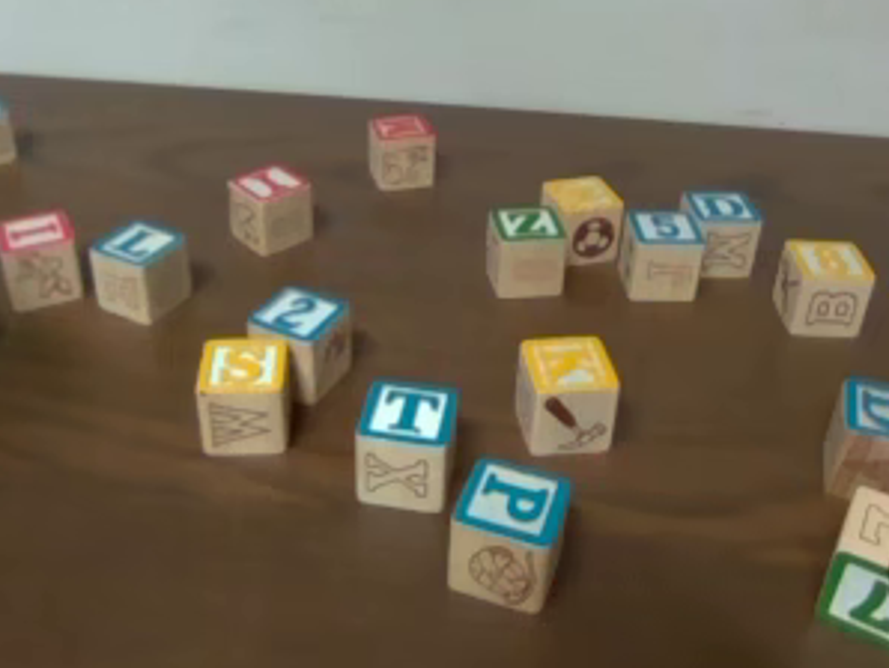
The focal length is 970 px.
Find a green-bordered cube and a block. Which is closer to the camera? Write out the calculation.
Green-bordered cube: at (523, 228), depth ~ 42.2 cm
Block: at (511, 511), depth ~ 28.1 cm
Depths: 28.1 < 42.2
Answer: block
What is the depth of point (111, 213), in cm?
49.4
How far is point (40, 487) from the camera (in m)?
0.330
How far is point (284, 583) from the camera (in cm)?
29.9
